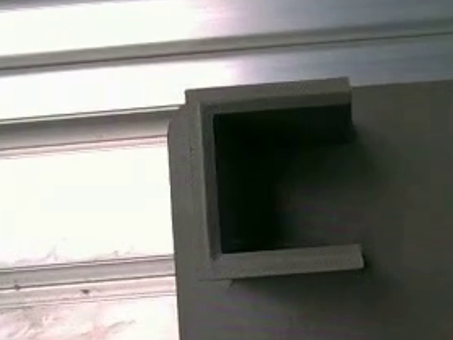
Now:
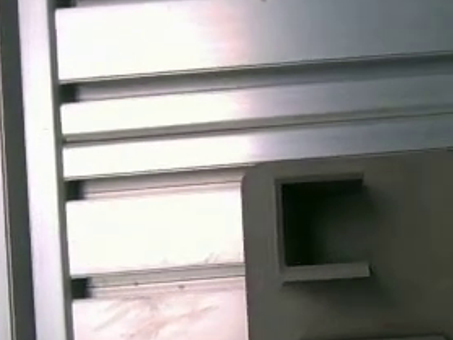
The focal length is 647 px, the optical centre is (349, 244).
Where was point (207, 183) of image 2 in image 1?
[124, 137]
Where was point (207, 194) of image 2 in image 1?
[122, 151]
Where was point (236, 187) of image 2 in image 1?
[163, 140]
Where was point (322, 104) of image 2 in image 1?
[292, 16]
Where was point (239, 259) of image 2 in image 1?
[169, 249]
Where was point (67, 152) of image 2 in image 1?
out of view
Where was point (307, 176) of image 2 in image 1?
[260, 102]
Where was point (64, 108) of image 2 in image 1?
out of view
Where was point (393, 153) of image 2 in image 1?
[399, 87]
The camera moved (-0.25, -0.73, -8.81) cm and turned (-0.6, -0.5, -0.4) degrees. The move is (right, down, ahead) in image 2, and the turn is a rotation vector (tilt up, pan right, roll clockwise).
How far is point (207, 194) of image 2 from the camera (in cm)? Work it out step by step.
In image 1: (122, 151)
Lens distortion: small
Corrected for the turn = (122, 151) rotated by (0.6, 0.5, 0.4) degrees = (129, 143)
Shift in x = 129 - 207 = -78 px
Pixels from centre = 129 - 349 = -220 px
Depth = (focal length * move right - pixels from centre * move ahead) / shift = (647 * (-0.25) - (-220) * (-8.81)) / (-78) = (-161.75 - 1938.2) / (-78) = -2099.95 / (-78) = 26.9 cm
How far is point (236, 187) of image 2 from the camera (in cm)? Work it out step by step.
In image 1: (163, 140)
Lens distortion: small
Corrected for the turn = (163, 140) rotated by (0.6, 0.5, 0.4) degrees = (170, 132)
Shift in x = 170 - 236 = -66 px
Pixels from centre = 170 - 349 = -179 px
Depth = (focal length * move right - pixels from centre * move ahead) / shift = (647 * (-0.25) - (-179) * (-8.81)) / (-66) = (-161.75 - 1576.99) / (-66) = -1738.74 / (-66) = 26.3 cm
